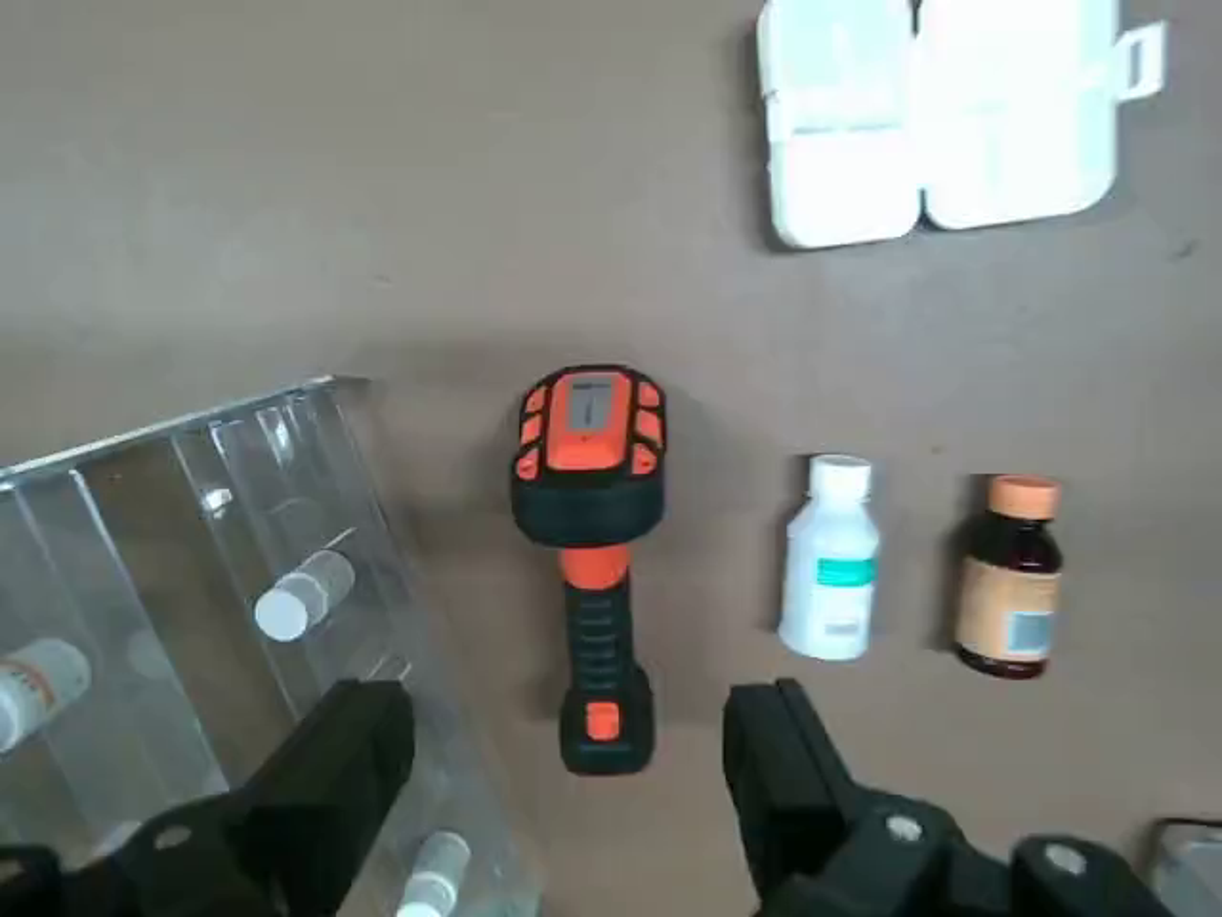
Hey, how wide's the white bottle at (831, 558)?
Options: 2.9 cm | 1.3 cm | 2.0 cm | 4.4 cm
4.4 cm
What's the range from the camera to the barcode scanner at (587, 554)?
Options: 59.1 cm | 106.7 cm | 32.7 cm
32.7 cm
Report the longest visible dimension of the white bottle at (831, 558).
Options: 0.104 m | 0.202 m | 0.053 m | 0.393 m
0.104 m
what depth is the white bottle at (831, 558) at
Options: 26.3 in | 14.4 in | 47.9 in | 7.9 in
14.4 in
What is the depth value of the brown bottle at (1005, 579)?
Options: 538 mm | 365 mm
365 mm
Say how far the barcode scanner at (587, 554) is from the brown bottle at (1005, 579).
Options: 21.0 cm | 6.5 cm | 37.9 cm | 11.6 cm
21.0 cm
